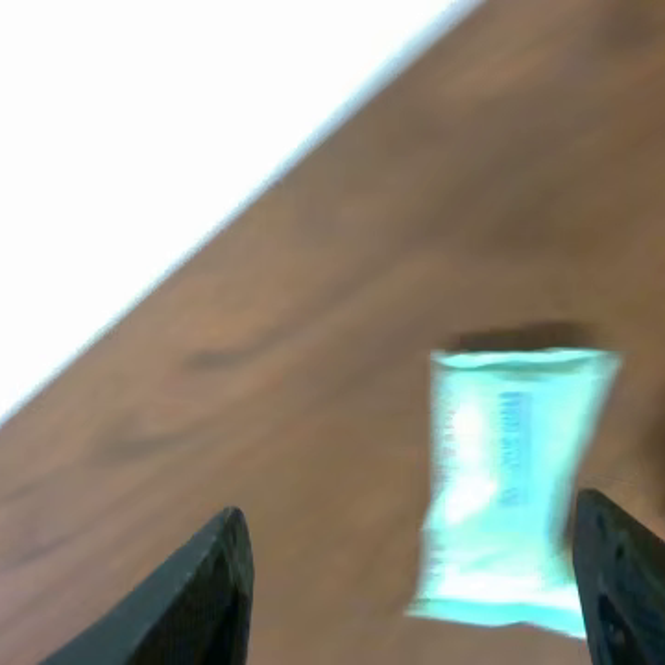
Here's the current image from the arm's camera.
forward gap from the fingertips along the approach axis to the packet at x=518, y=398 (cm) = 18.6
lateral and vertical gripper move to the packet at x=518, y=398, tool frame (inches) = 2.3 to the right, 3.3 down
